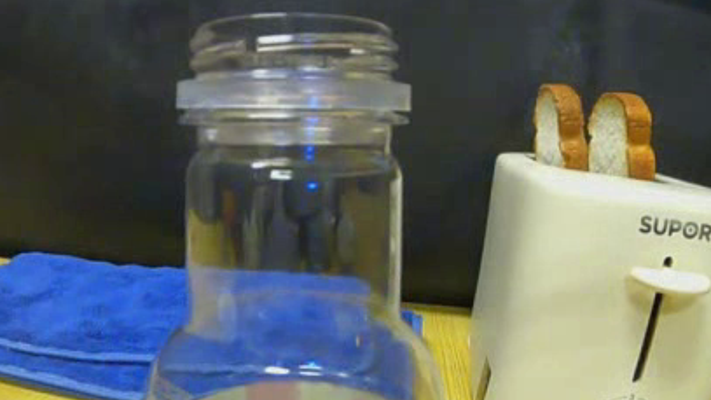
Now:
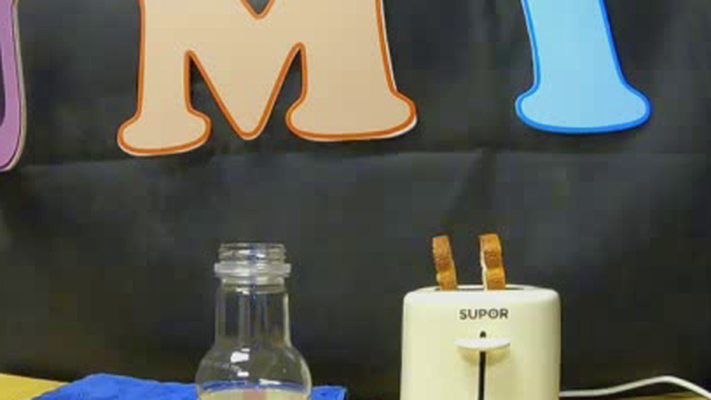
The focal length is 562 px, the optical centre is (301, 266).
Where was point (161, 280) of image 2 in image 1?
[117, 127]
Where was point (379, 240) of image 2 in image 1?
[449, 78]
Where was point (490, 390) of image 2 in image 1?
[655, 350]
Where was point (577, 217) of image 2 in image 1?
[704, 93]
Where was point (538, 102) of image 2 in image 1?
out of view
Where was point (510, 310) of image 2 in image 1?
out of view
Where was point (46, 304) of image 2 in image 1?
out of view
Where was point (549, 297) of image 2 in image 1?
out of view
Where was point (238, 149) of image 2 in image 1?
out of view
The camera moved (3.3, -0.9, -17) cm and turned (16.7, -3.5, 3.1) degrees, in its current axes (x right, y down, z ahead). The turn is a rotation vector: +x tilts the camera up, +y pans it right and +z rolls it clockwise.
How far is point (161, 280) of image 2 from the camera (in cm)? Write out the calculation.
In image 1: (117, 127)
Lens distortion: too large to triangulate
Depth by eye ≈ 60.6 cm
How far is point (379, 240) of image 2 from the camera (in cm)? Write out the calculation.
In image 1: (449, 78)
Lens distortion: too large to triangulate
Depth by eye ≈ 54.0 cm
